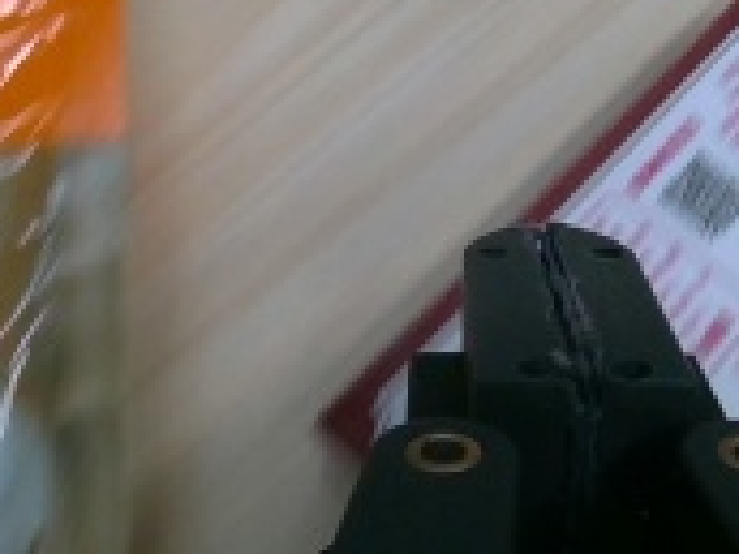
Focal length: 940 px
Question: If you stretched a string from the spot at pixel (264,272) straight to the spot at pixel (522,152), how long would it be? Use a full sentence.
Answer: The distance separating the spot at pixel (264,272) and the spot at pixel (522,152) is roughly 5 cm.

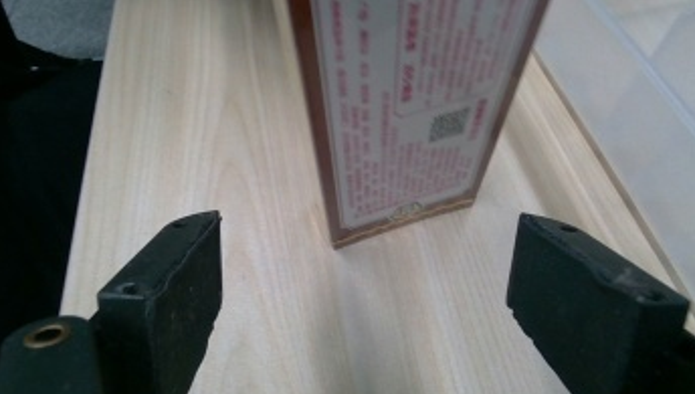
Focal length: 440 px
Question: If you stretched a string from the spot at pixel (675,176) straight to the spot at pixel (298,388), how long would it be? Use a full sentence.
Answer: The distance separating the spot at pixel (675,176) and the spot at pixel (298,388) is roughly 14 cm.

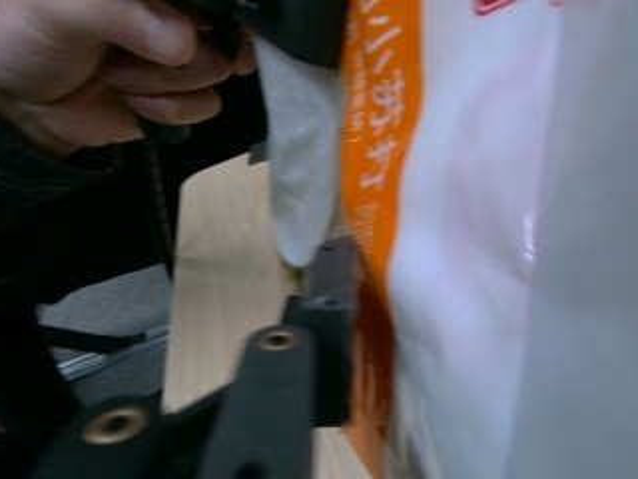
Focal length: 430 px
Question: If you stretched a string from the spot at pixel (242,304) straight to the spot at pixel (118,330), how long would it be? Use a full sentence.
Answer: The distance separating the spot at pixel (242,304) and the spot at pixel (118,330) is roughly 129 cm.

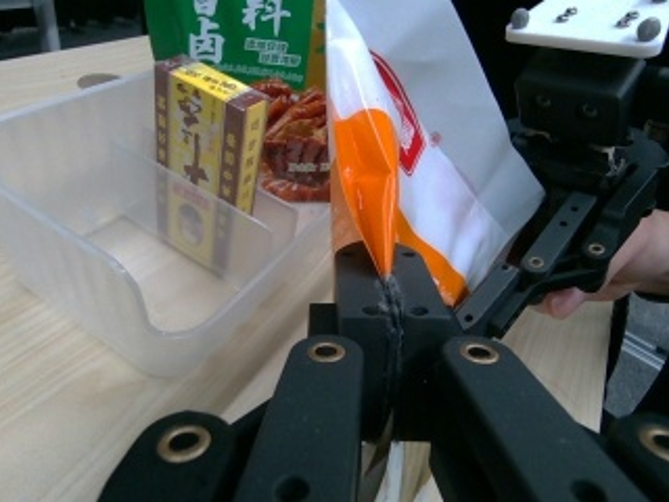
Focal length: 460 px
Question: If you stretched a string from the spot at pixel (141,93) straight to the spot at pixel (404,283), how long would it be? Use a full sentence.
Answer: The distance separating the spot at pixel (141,93) and the spot at pixel (404,283) is roughly 27 cm.

